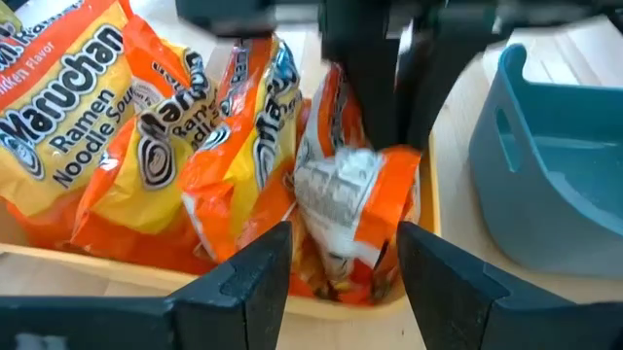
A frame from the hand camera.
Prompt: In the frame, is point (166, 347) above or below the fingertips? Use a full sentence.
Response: In the frame, point (166, 347) is below the fingertips.

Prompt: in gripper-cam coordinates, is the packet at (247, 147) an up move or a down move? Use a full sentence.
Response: For the jaws to point directly at the packet at (247, 147), the camera frame direction is up.

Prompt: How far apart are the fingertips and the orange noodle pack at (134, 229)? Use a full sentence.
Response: The gap from the gripper tips to the orange noodle pack at (134, 229) is around 8.1cm.

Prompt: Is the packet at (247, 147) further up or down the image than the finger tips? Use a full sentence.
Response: In the image, the packet at (247, 147) appears further up.

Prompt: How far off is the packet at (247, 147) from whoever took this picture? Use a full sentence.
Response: Looking through the camera, the packet at (247, 147) is about 11.8cm away.

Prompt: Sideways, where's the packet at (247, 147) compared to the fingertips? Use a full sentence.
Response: With respect to the gripper tips, the lateral displacement of the packet at (247, 147) is 3.5cm left.

